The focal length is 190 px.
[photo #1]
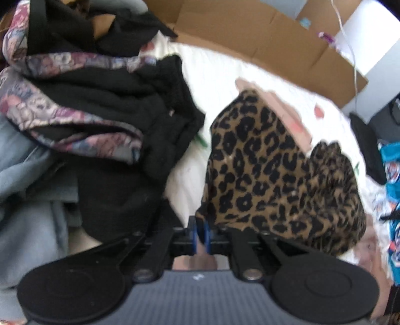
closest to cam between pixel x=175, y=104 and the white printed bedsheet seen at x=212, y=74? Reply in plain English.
That would be pixel x=175, y=104.

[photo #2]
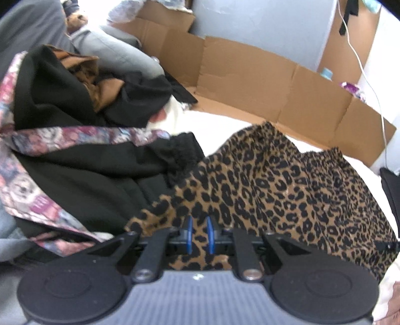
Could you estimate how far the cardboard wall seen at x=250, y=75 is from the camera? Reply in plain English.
That's 47.8 centimeters.

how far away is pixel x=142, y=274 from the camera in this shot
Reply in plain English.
Estimated at 6.0 centimeters.

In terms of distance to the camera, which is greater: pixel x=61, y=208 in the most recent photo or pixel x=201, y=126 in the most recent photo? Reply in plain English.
pixel x=201, y=126 in the most recent photo

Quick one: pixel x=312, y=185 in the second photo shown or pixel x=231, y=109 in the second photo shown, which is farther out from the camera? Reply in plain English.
Pixel x=231, y=109 in the second photo shown is deeper.

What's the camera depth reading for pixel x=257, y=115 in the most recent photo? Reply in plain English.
Approximately 55.7 centimeters.

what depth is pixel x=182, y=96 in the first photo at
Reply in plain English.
Somewhere near 26.0 centimeters.

